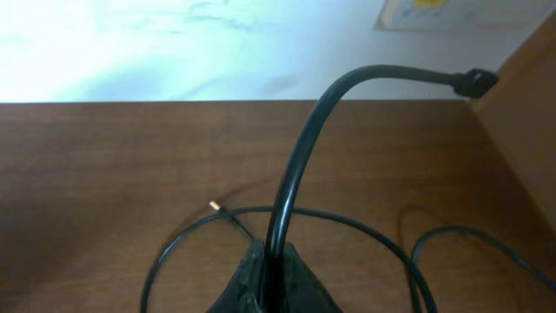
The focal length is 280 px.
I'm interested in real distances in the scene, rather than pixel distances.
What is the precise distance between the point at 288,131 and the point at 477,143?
31.2 centimetres

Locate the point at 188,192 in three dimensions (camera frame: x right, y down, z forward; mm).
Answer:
(-106, 45, 342)

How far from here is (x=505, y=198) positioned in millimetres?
399

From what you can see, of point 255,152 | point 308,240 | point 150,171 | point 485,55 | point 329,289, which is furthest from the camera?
point 485,55

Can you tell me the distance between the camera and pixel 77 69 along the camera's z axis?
353mm

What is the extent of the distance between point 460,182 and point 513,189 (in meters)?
0.085

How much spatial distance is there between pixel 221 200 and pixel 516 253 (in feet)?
1.232

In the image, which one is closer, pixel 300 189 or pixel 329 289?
pixel 329 289

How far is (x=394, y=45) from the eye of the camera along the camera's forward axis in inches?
15.16

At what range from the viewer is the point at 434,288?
316 millimetres

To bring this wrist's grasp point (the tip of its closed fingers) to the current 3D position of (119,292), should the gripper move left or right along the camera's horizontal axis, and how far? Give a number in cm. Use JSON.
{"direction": "left", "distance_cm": 15.3}

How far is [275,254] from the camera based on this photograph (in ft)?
0.268

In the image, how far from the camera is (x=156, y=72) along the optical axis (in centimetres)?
37.3

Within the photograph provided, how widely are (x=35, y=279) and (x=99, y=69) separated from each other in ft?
0.806

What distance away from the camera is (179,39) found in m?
0.338

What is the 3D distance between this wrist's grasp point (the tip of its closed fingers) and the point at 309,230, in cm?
24.9

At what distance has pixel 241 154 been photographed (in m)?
0.382

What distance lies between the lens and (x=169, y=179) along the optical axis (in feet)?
1.142

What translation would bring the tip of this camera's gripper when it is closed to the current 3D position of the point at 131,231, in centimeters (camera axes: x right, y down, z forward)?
(-15.8, 4.9, 21.3)

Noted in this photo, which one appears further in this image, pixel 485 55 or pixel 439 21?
pixel 485 55

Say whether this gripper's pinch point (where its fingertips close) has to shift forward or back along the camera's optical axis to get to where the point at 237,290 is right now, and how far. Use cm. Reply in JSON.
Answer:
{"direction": "back", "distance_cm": 3.2}

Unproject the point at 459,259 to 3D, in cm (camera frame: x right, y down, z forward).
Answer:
(22.2, 12.6, 33.8)

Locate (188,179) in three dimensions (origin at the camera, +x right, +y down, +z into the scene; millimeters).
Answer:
(-109, 30, 351)

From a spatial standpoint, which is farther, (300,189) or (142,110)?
(142,110)

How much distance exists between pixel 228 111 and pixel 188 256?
8.34 inches

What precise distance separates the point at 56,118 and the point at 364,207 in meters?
0.426

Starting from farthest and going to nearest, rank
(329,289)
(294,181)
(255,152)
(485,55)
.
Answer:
1. (485,55)
2. (255,152)
3. (329,289)
4. (294,181)
